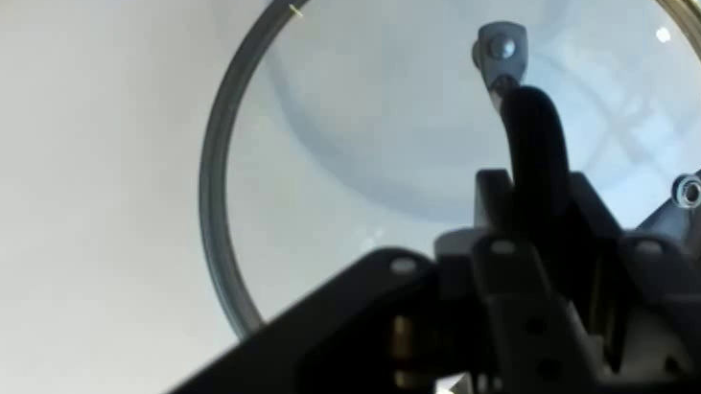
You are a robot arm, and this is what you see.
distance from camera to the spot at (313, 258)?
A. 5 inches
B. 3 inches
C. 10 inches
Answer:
C
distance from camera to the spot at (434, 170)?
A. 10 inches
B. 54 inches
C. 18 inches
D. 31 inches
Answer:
A
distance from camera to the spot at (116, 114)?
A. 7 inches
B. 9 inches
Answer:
B
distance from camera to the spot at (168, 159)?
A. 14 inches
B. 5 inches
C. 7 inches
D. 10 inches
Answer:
D
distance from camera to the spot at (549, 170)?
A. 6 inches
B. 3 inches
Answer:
A
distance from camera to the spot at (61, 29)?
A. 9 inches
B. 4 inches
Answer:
A
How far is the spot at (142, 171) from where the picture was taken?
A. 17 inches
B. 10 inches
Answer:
B
